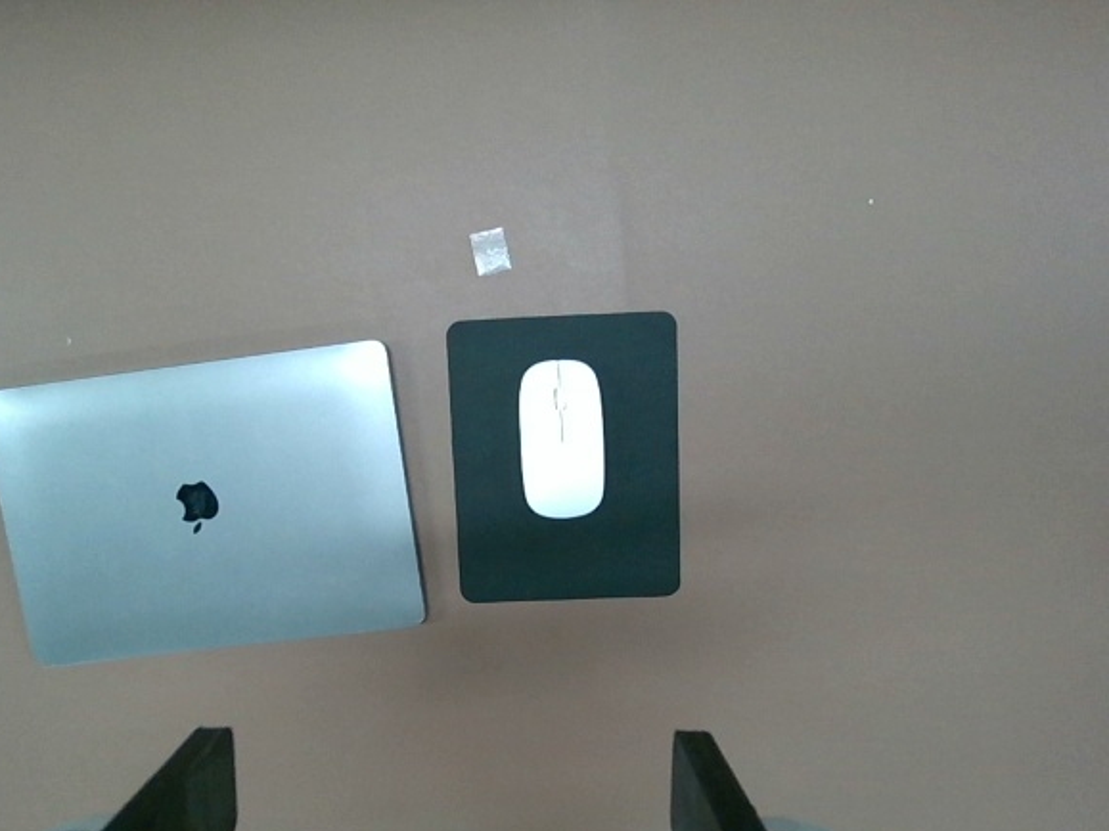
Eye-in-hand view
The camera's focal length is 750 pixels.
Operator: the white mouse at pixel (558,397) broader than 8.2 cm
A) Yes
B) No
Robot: B)
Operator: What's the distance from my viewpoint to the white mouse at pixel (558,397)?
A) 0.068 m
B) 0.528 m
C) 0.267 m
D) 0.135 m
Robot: B)
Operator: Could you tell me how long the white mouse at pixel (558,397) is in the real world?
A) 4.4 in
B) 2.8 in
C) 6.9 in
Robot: A)
